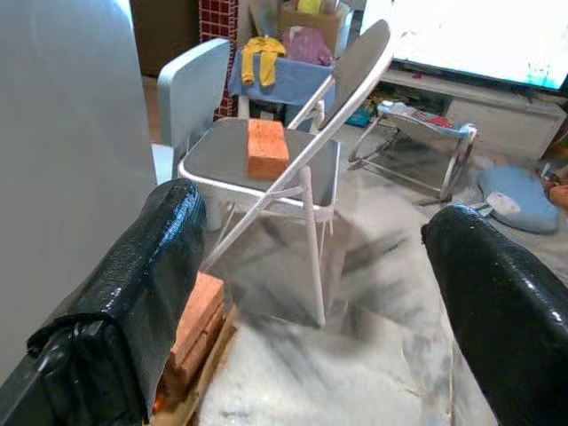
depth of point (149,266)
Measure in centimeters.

Close to 6.6 cm.

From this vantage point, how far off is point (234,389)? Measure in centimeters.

Somewhere near 83.8 cm.

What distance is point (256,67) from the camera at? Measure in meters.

1.674 m from the camera.

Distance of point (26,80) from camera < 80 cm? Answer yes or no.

yes

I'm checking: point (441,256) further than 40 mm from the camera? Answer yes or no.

yes

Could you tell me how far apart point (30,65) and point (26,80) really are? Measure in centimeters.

Somewhere around 1.6 cm.

